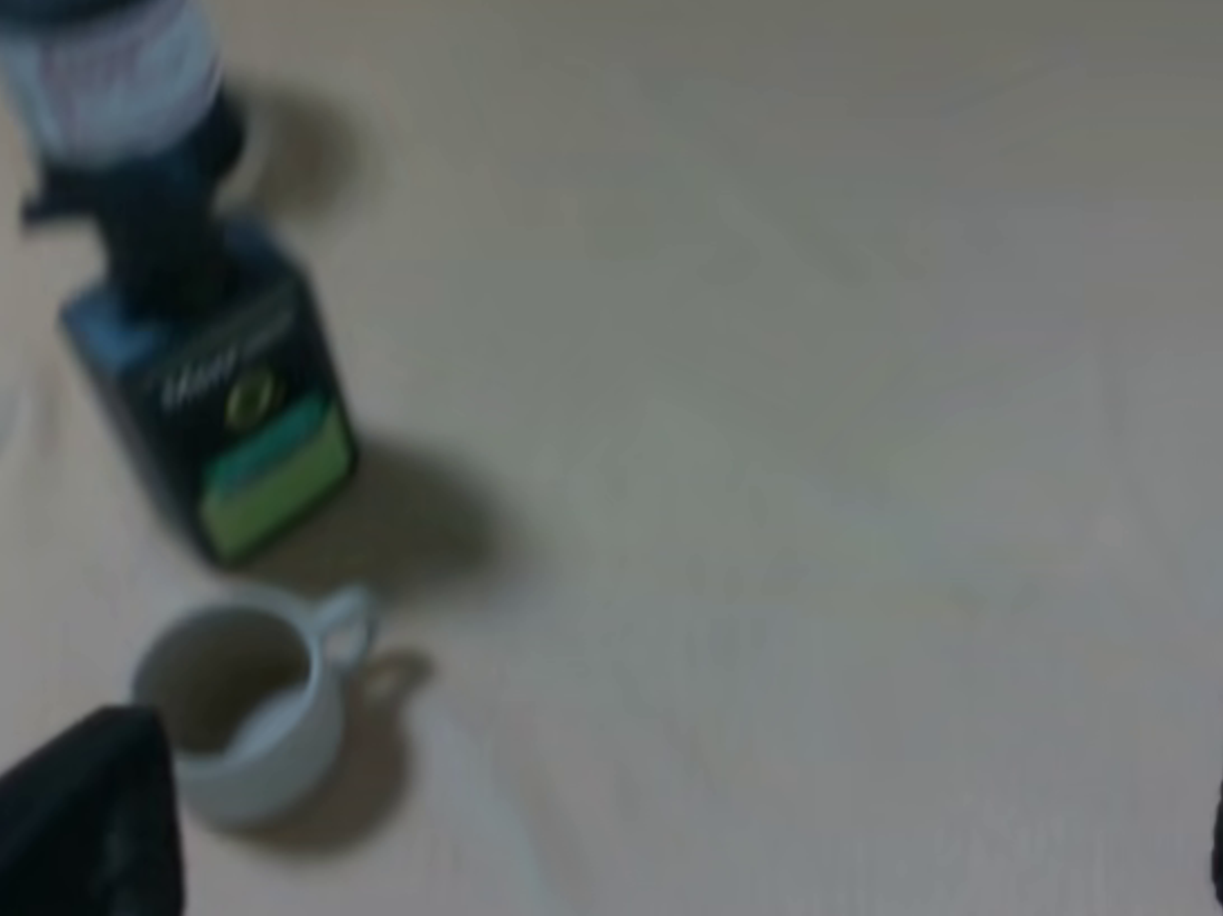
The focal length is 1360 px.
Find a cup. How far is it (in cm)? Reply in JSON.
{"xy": [243, 675], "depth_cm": 41.9}
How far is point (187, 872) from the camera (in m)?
0.10
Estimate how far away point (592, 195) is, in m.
0.55
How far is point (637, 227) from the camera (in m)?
0.54
